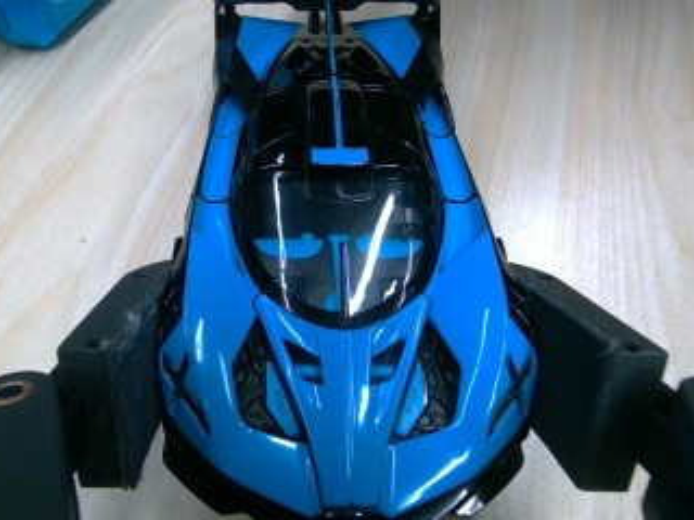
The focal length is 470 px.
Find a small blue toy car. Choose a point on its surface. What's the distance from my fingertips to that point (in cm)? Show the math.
Where the fingertips would meet: pixel (335, 287), depth: about 11.2 cm
Small blue toy car: pixel (348, 362), depth: about 6.8 cm
Ahead = object depth - fingertip depth = 6.8 - 11.2 = -4.4 cm
Right of the fingertips: about -0.2 cm
Down from the fingertips: about 0.8 cm
Total distance = sqrt(ahead^2 + right^2 + down^2) = sqrt((-4.4)^2 + (-0.2)^2 + 0.8^2) = 4.5 cm
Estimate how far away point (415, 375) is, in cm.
6.9
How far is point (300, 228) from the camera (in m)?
0.079
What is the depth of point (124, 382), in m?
0.066
